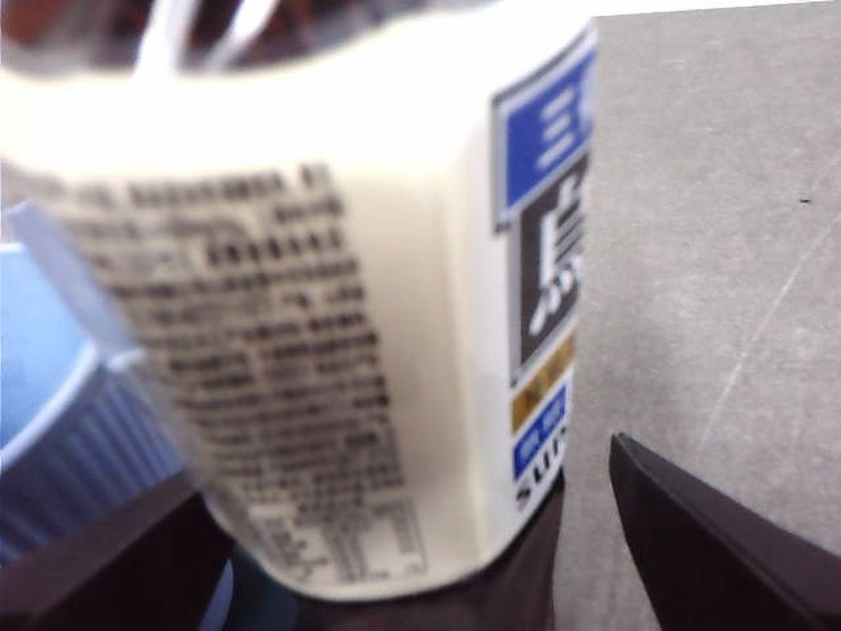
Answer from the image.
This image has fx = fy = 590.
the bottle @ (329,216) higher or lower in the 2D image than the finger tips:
higher
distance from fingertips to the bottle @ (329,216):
0.087 m
